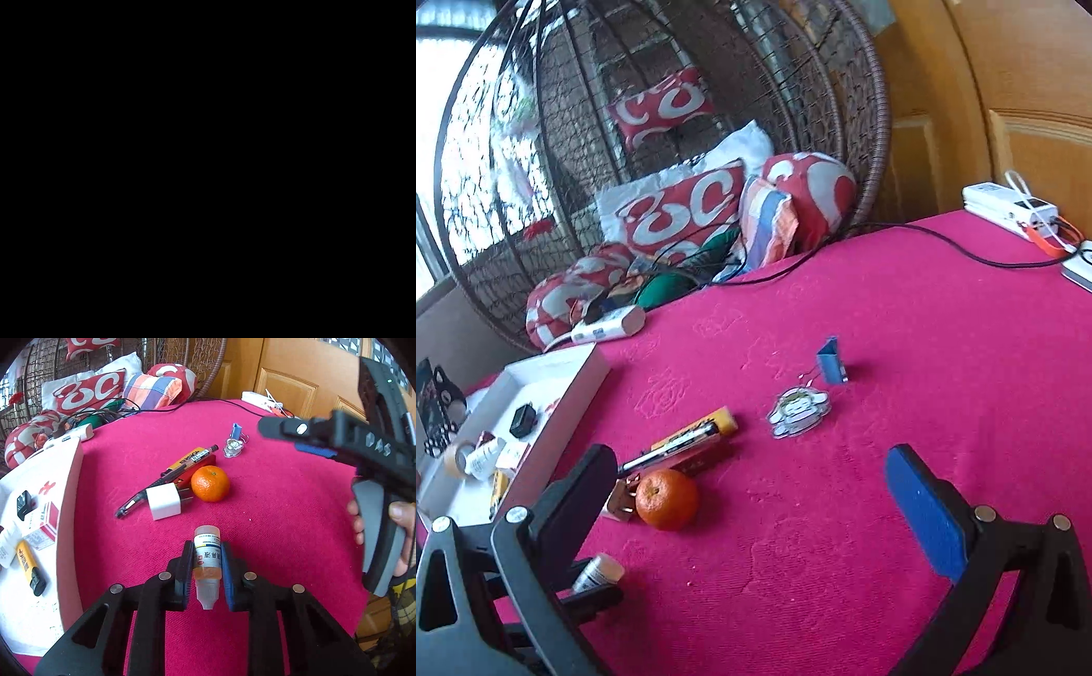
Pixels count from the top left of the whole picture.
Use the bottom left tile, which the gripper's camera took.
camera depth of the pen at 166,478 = 170 mm
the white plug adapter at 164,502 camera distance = 141 mm
